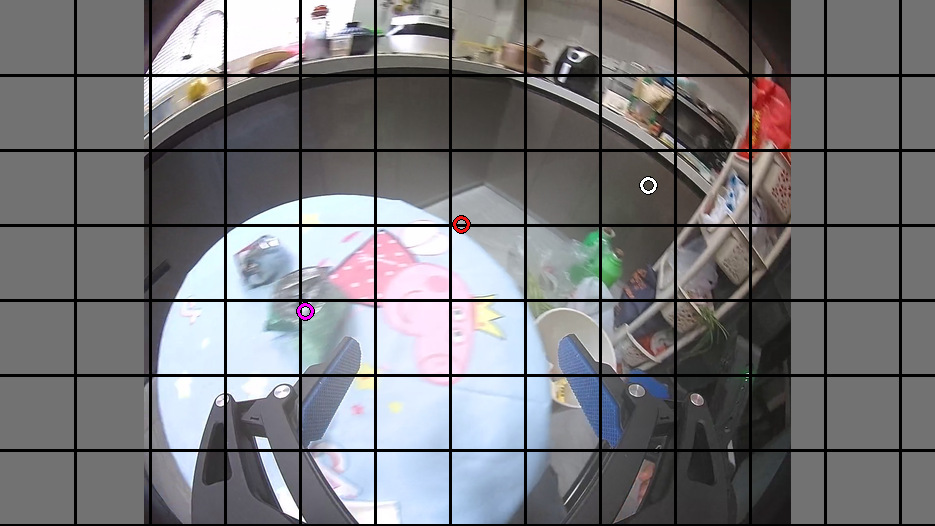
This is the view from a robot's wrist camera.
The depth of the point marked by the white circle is 86 cm.
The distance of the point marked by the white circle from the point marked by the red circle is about 99 cm.
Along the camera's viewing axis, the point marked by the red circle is 130 cm out.
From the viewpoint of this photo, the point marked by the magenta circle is 21 cm away.
